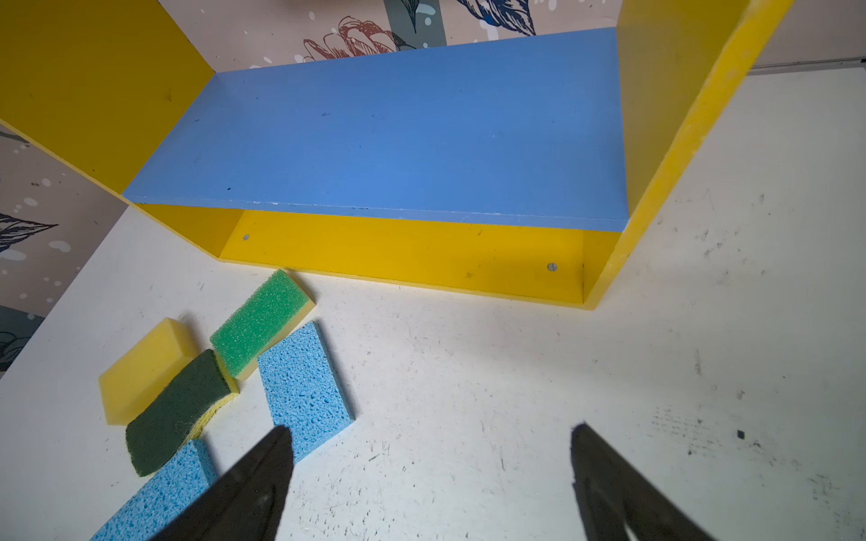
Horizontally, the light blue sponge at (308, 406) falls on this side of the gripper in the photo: left
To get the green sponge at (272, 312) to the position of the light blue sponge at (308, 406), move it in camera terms 6.6 centimeters right, 8.3 centimeters down and 5.5 centimeters back.
